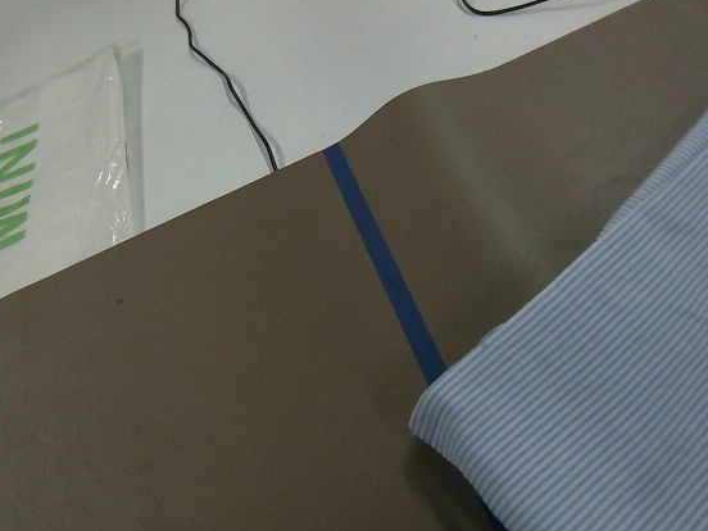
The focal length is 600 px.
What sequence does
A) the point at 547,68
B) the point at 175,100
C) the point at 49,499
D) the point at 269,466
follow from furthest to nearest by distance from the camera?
the point at 175,100, the point at 547,68, the point at 49,499, the point at 269,466

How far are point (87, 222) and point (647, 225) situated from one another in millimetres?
434

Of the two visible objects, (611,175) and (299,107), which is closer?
(611,175)

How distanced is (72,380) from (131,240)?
8.3cm

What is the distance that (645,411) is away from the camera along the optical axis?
0.203 m

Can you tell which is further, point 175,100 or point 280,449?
point 175,100

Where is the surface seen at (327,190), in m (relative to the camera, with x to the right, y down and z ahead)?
(-0.014, -0.039, 0.313)

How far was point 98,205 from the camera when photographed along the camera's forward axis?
1.674ft

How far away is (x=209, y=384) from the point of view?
10.74 inches

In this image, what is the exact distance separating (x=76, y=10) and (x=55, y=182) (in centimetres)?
27.5

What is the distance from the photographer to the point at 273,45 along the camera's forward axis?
56.7cm

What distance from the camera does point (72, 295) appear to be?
32.5 centimetres

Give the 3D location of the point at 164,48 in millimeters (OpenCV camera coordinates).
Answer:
(-191, -220, 612)

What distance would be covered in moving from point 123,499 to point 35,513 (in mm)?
45

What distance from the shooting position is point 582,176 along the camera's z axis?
0.275m

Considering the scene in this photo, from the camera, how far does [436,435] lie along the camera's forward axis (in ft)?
0.679

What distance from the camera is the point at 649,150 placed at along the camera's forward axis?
0.273 m

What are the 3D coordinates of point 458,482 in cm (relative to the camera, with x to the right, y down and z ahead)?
(3.9, 8.2, 22.1)

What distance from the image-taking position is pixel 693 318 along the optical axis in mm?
216

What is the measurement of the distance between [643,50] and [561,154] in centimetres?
7.6

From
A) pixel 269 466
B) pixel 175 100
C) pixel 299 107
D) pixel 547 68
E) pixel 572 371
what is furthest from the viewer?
pixel 175 100

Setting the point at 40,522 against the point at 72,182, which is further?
the point at 72,182

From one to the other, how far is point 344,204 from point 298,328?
0.071 metres
